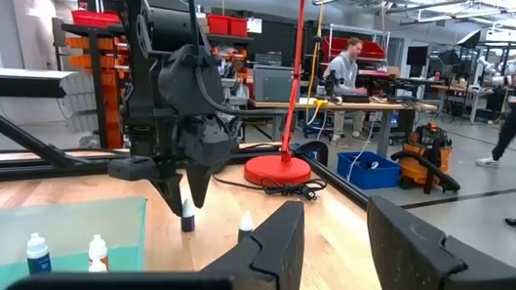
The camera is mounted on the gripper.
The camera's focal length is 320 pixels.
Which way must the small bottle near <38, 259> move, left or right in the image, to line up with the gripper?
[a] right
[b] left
a
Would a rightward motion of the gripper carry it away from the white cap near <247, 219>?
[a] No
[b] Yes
b
